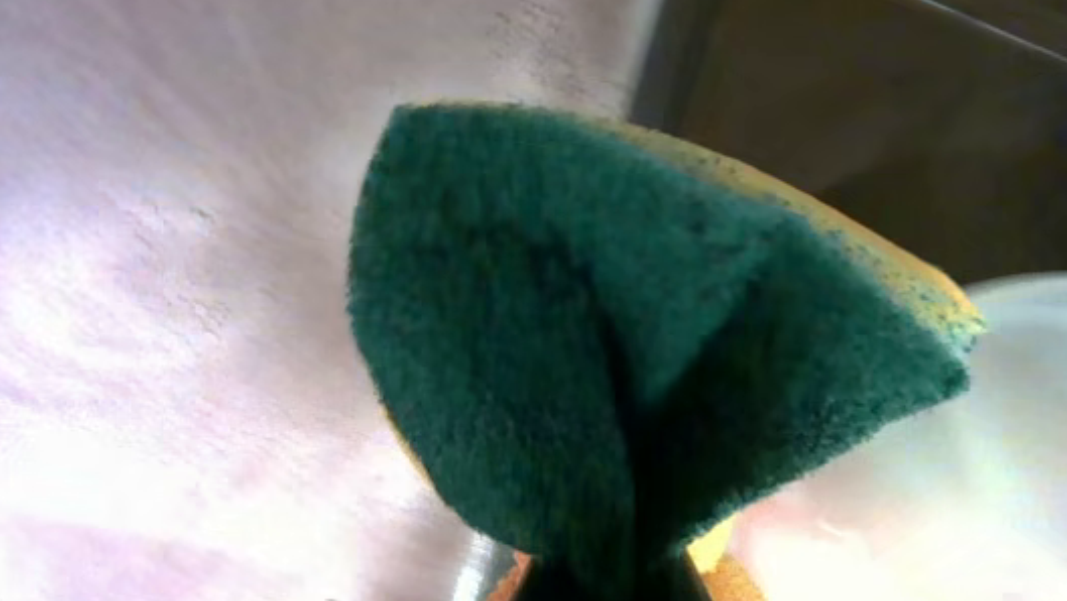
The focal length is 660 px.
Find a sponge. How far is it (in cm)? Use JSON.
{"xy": [644, 331], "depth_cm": 8.0}
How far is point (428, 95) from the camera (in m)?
0.156
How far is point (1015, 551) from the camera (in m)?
0.197
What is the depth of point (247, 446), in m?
0.158
